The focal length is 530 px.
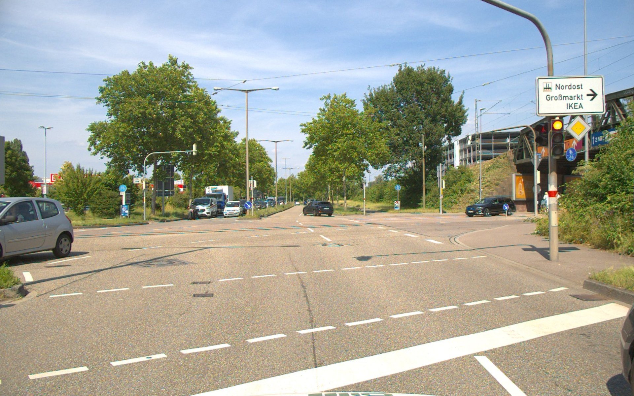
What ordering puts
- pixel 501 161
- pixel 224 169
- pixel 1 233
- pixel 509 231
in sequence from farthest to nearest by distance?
1. pixel 224 169
2. pixel 501 161
3. pixel 509 231
4. pixel 1 233

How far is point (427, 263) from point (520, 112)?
390 cm

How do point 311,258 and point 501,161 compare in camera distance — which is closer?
point 311,258

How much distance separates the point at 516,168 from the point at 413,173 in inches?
507

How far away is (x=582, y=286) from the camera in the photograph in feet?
30.0

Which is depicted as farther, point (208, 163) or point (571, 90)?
point (208, 163)

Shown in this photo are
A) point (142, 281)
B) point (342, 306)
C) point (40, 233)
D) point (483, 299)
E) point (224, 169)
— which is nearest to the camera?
point (342, 306)

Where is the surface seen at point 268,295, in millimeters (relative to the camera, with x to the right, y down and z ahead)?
(-839, 1488, 8302)

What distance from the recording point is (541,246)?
51.7ft

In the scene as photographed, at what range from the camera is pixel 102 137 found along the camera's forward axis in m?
44.0

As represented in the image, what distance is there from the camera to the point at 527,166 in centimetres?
6330

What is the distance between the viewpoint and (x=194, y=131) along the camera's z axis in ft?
158

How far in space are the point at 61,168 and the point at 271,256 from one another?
60386 millimetres

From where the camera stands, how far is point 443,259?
12762mm

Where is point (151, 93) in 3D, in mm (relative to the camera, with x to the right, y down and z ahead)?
(-14995, -8473, 46824)

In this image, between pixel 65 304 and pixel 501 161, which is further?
pixel 501 161

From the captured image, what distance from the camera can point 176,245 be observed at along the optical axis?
17058mm

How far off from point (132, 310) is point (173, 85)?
42511 millimetres

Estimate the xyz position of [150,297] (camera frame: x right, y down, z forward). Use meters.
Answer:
(-2.60, 1.49, 8.07)

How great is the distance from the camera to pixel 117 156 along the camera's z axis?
46678 mm

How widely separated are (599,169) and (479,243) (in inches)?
175

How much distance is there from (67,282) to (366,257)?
22.3 ft

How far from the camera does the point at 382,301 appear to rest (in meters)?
7.73
